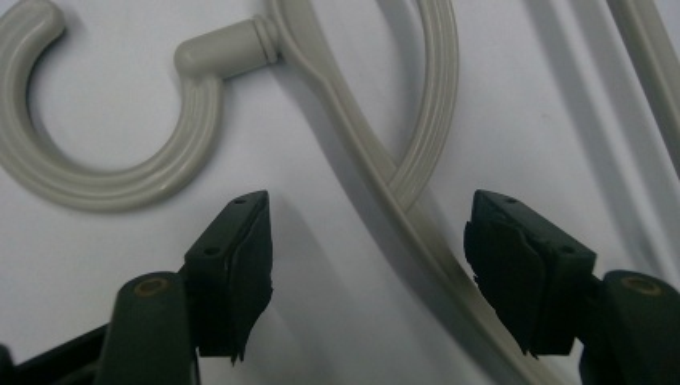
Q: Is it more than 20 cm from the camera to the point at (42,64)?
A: No.
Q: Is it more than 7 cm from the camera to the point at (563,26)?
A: Yes.
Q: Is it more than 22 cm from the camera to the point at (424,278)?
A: No.
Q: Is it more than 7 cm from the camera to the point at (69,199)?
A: Yes.
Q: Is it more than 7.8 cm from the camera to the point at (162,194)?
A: Yes.
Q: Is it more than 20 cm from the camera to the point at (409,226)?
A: No.
